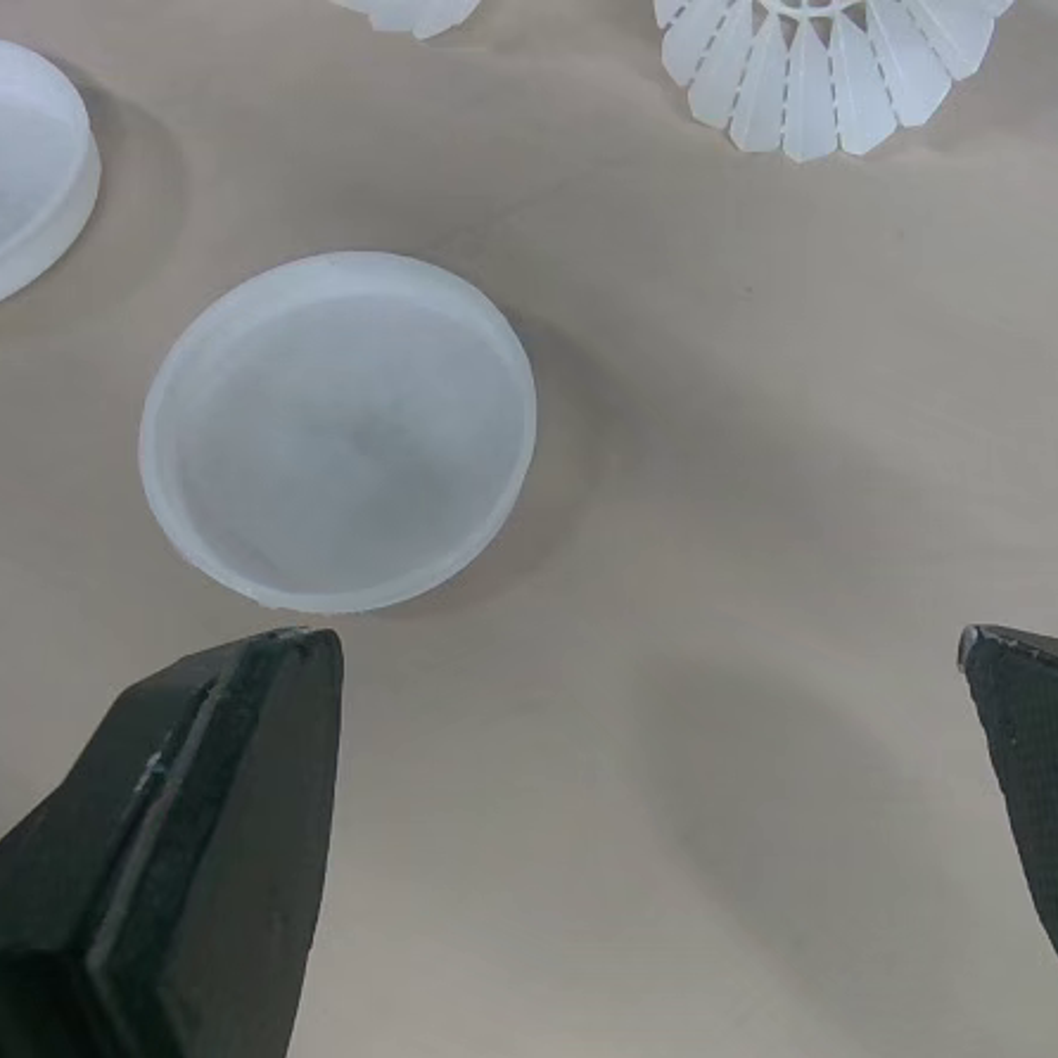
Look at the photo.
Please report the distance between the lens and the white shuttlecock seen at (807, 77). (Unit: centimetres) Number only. 16.8
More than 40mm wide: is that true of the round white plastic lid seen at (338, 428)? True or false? True
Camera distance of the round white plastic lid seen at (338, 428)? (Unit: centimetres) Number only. 15.2
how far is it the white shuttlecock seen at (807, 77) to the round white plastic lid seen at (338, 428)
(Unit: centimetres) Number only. 10.7
